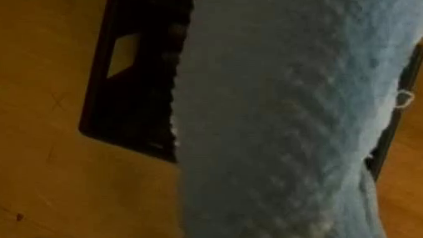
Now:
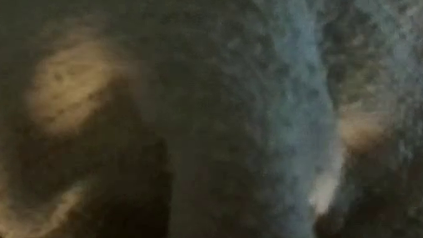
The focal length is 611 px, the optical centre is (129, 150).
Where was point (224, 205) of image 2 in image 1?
moved
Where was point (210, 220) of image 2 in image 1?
moved
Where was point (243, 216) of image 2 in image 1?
moved
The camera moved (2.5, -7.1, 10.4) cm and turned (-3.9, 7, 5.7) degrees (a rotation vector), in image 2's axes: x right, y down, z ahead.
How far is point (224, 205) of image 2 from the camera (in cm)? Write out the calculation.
Match in image 1: it moved, so can't triangulate
Depth ≈ 12.3 cm
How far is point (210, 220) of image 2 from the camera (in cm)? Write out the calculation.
Match in image 1: it moved, so can't triangulate
Depth ≈ 12.4 cm
